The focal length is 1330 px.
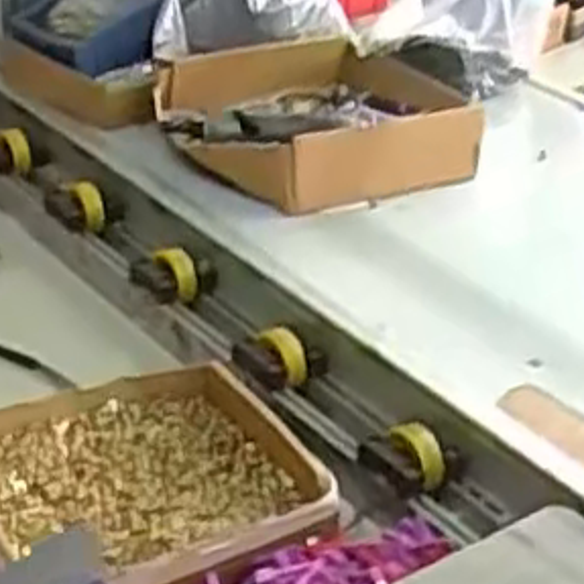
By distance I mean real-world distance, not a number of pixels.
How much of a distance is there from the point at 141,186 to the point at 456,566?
1.792 feet

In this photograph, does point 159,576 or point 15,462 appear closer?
point 159,576

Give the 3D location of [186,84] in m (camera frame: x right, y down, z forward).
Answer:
(-0.099, -0.195, 1.248)

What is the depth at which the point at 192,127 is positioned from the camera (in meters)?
1.158

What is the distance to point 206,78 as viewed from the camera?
1241 millimetres

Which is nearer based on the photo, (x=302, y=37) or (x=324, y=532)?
(x=324, y=532)

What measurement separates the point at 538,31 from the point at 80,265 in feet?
2.199

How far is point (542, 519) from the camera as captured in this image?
77.9 centimetres

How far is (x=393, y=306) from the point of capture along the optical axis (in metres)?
0.982

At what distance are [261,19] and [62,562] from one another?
85.7 centimetres

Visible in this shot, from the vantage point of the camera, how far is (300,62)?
4.198 feet

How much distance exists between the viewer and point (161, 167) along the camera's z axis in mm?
1172

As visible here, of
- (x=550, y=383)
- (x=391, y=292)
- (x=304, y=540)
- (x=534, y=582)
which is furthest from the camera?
(x=391, y=292)

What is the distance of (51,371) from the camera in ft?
3.300

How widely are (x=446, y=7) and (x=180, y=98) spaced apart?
363 mm

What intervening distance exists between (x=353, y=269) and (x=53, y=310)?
263mm

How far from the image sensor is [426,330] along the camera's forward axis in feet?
3.156

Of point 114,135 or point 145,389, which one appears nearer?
point 145,389

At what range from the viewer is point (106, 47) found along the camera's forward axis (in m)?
1.278

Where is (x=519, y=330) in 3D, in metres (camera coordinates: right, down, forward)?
(0.161, 0.027, 0.934)

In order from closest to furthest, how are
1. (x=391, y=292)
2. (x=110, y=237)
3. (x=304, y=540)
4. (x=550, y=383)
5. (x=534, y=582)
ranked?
(x=534, y=582) → (x=304, y=540) → (x=550, y=383) → (x=391, y=292) → (x=110, y=237)

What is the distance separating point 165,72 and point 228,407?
0.430m

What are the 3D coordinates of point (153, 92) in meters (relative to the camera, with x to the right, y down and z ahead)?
(-0.130, -0.188, 1.252)
